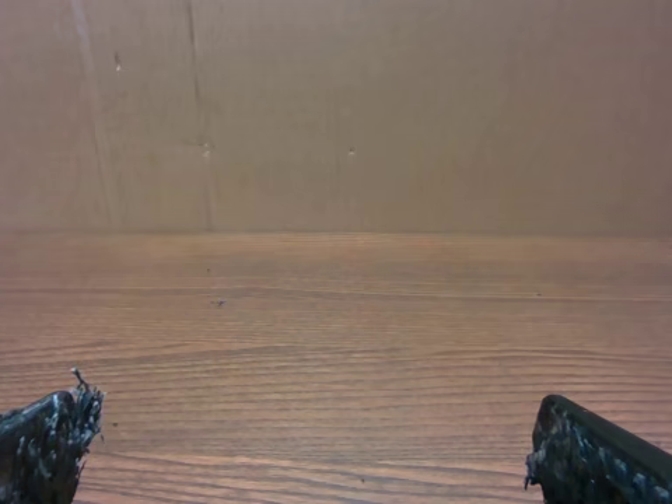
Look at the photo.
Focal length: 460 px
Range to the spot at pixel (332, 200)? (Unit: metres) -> I'd say 0.619 m.
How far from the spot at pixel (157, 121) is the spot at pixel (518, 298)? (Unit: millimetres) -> About 485 mm apart.
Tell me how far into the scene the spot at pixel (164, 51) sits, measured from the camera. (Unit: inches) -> Roughly 21.4 in.
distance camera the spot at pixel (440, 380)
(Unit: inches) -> Its depth is about 14.6 in.
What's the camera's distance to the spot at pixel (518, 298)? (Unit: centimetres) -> That's 48.1 cm.
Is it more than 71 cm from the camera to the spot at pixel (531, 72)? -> No.
